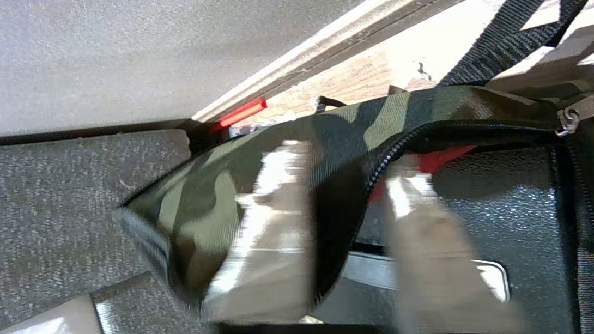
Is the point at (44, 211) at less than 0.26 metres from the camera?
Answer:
nope
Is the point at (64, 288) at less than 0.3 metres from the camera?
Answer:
nope
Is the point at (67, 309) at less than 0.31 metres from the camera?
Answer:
nope
